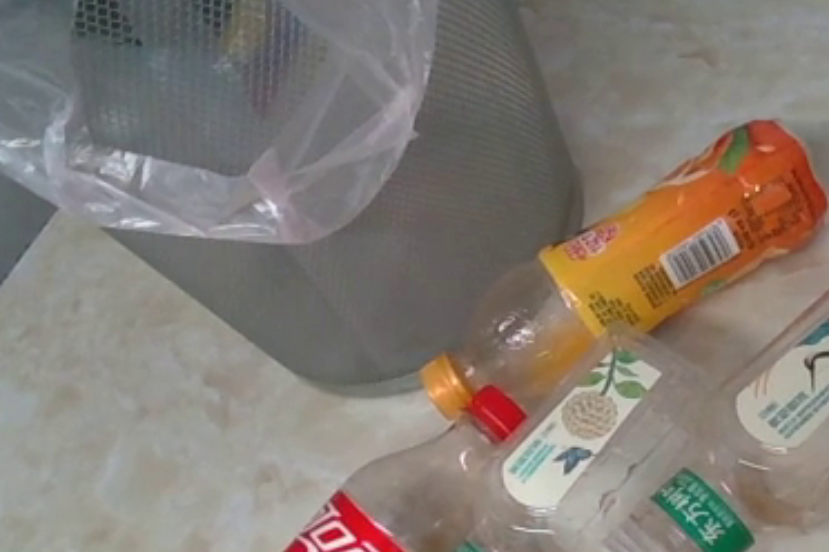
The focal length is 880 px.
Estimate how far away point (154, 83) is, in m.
0.270
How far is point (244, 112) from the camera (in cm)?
28.0
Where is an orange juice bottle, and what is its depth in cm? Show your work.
Position in the image: (745, 203)
Edge pixels: (426, 386), (807, 164)
Size in pixels = sqrt((807 - 426)^2 + (386 - 164)^2) = 441 px
Actual size: about 19.8 cm
Distance = focal length * actual size / size in pixels = 880 * 19.8 / 441 = 39.5 cm
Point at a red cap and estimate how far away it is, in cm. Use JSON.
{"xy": [491, 408], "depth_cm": 39.9}
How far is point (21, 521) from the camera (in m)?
0.548
